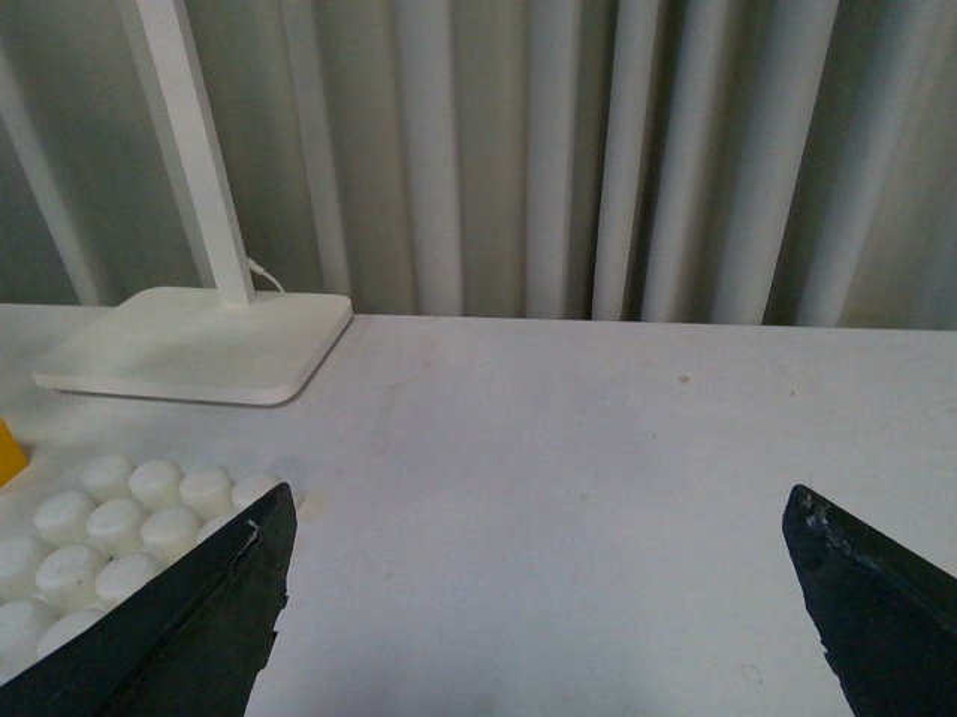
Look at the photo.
In the photo, does the yellow block at (11, 456) appear to the left of the hand? Return a boolean.
true

What distance along the pointing axis separates the jaws from the yellow block at (11, 456), in centimeters? Digits only.
20.7

